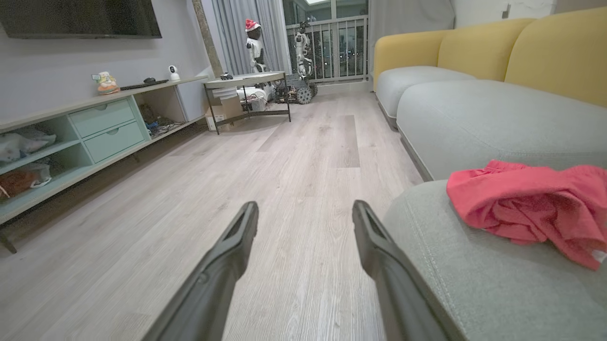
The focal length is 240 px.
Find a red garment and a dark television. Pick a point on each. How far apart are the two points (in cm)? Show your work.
Red garment: pixel (532, 204), depth ≈ 28.5 cm
Dark television: pixel (49, 14), depth ≈ 141.1 cm
Offset in the image plane ≈ 215.8 cm
Depth offset = 141.1 - 28.5 = 112.6 cm
Total distance = √(offset in the image plane² + depth offset²) = √(215.8² + 112.6²) = 243.4 cm
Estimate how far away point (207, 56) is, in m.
2.735
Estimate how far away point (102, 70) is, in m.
1.813
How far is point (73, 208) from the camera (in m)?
1.357
